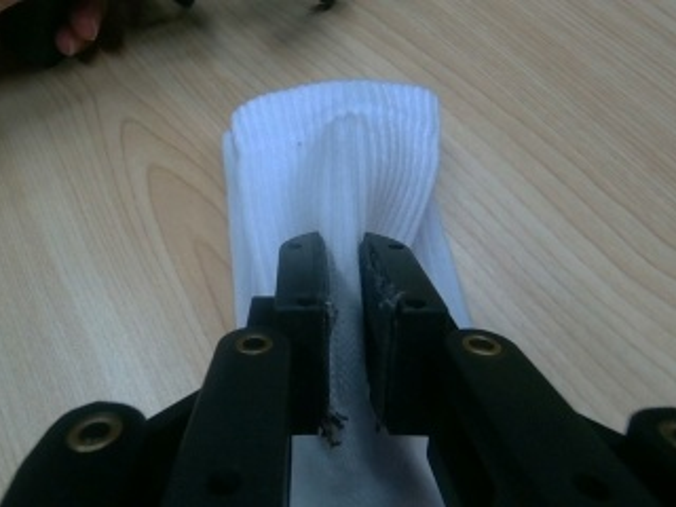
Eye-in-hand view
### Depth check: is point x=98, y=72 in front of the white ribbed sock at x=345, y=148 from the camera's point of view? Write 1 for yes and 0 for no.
0

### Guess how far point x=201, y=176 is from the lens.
Approximately 0.168 m

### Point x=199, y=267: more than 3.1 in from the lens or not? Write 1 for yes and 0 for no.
1

